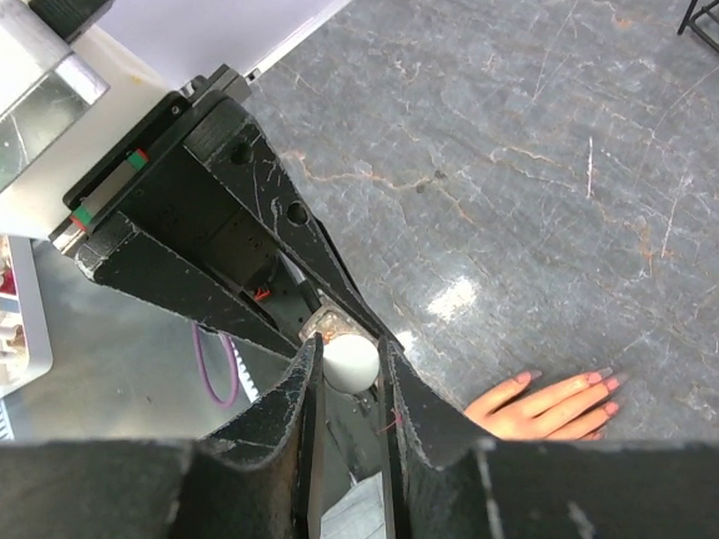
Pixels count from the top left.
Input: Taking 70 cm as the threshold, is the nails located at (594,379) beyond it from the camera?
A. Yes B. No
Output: B.
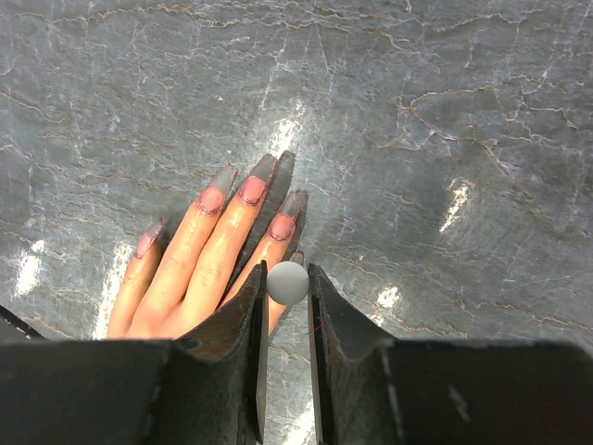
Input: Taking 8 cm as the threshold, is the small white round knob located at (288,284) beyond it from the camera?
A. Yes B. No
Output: A.
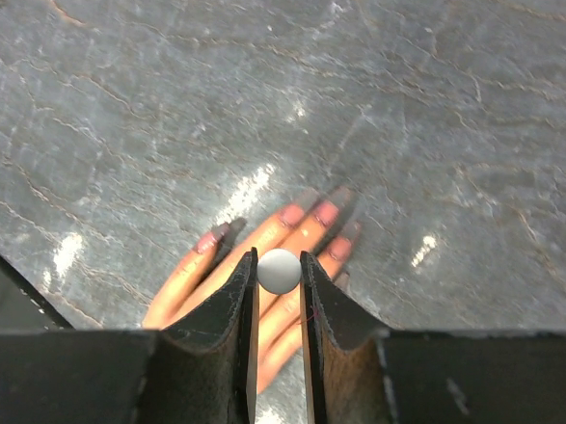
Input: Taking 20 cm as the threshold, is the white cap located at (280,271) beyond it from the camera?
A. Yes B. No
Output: B.
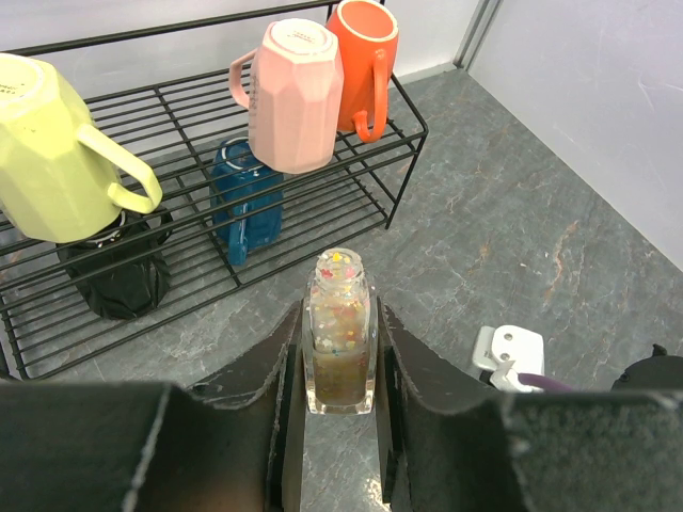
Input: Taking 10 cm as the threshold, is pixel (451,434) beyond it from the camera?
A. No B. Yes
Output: A.
